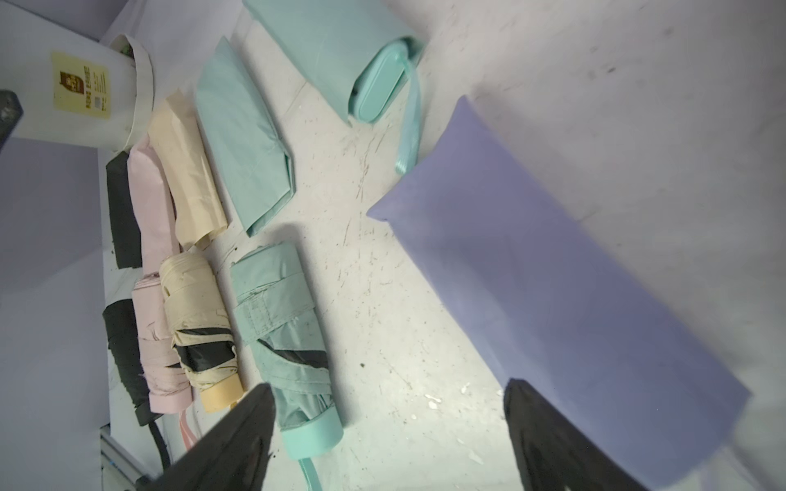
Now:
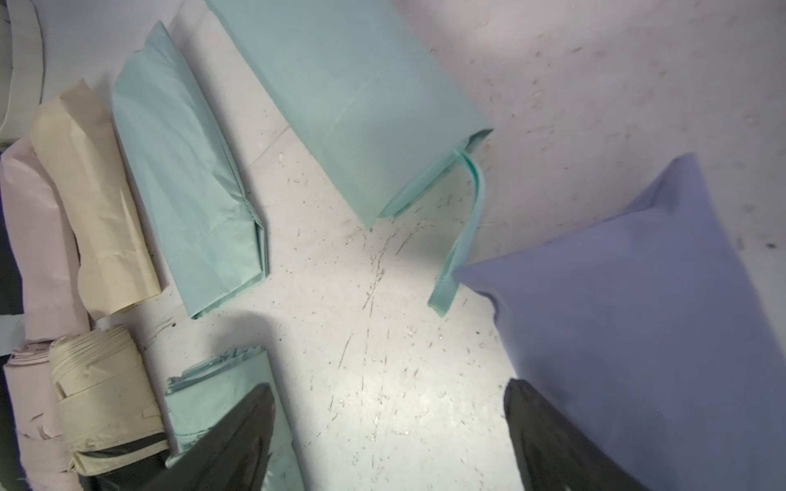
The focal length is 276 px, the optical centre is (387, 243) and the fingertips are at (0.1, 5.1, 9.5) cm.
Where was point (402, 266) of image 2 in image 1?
[380, 159]
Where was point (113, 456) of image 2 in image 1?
[199, 335]
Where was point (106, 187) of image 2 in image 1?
[193, 154]
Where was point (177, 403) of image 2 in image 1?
[237, 271]
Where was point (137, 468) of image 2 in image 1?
[213, 346]
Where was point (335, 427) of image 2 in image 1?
[343, 292]
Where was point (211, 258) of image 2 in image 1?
[257, 185]
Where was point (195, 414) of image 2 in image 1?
[249, 278]
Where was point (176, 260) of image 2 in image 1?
[236, 193]
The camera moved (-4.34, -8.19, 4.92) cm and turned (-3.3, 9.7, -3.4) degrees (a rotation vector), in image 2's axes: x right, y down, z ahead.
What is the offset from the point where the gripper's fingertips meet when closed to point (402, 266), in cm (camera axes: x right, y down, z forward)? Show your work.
Same point in image 1: (380, 159)
Lens distortion: small
Without the rotation = (380, 159) rotated by (3.3, -9.7, 3.4) degrees = (338, 138)
Shift in y = 138 − 266 = -128 px
Pixels from centre = 138 − 243 = -105 px
Depth = (focal length × move down − pixels from centre × move ahead) / shift = (276 × (-8.19) − (-105) × 4.92) / (-128) = (-2260.44 − (-516.6)) / (-128) = -1743.84 / (-128) = 13.6 cm
Right of the camera = (x − centre x) × depth / focal length = (402 − 387) × 13.6 / 276 = 0.7 cm
Down from the camera = (y − centre y) × depth / focal length = (266 − 243) × 13.6 / 276 = 1.1 cm
Offset = (right, down, depth) − fingertips = (0.7, 1.1, 13.6) − (0.1, 5.1, 9.5) = (0.6, -4.0, 4.1) cm
Is that point where the fingertips would close? no
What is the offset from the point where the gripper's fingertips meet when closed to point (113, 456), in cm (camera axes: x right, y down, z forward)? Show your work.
Same point in image 1: (199, 335)
Lens distortion: small
Without the rotation = (199, 335) rotated by (3.3, -9.7, 3.4) degrees = (120, 316)
Shift in y = 316 − 456 = -140 px
Pixels from centre = 316 − 243 = 73 px
Depth = (focal length × move down − pixels from centre × move ahead) / shift = (276 × (-8.19) − 73 × 4.92) / (-140) = (-2260.44 − 359.16) / (-140) = -2619.6 / (-140) = 18.7 cm
Right of the camera ≈ -18.6 cm
Down from the camera ≈ 13.6 cm
Offset = (right, down, depth) − fingertips = (-18.6, 13.6, 18.7) − (0.1, 5.1, 9.5) = (-18.7, 8.5, 9.2) cm
Is that point where the fingertips would close? no
